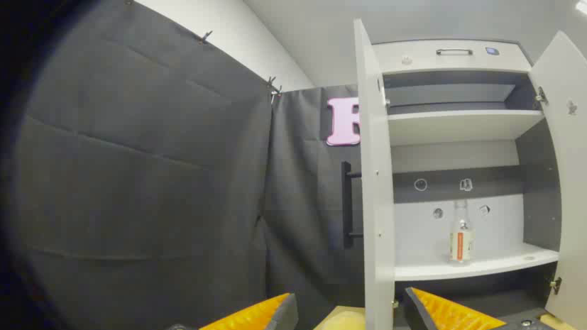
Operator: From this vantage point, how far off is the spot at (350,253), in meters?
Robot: 0.942
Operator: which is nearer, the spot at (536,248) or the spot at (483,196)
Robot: spot at (536,248)
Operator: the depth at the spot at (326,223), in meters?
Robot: 1.027
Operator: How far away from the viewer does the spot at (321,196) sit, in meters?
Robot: 1.072
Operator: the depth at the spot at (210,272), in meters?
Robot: 0.791
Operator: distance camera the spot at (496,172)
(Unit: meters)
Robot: 0.570
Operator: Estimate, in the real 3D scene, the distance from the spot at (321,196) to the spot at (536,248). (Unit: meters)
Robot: 0.951
